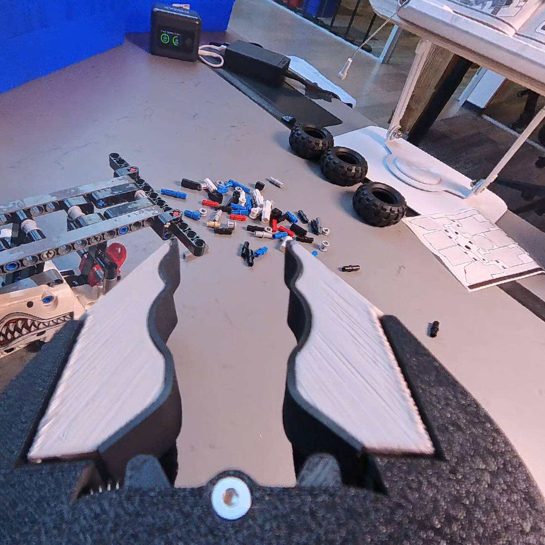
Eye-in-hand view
Question: Depth of the partly built toy vehicle at (4, 268) from the viewer? [mm] Format: JSON
Answer: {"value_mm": 142}

Question: the depth at the black adapter at (257, 58)? [mm] Format: JSON
Answer: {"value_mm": 564}

Question: How far off is the grey table at (48, 135) from whoever took this picture? [mm] Format: JSON
Answer: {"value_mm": 322}

Question: Hey, which is nearer the camera, the sticker sheet at (467, 245) or the white stand at (498, 51)? Format: JSON
Answer: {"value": "white stand"}

Question: I wonder if the spot at (359, 105) is further away from the camera than the spot at (543, 68). Format: JSON
Answer: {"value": true}

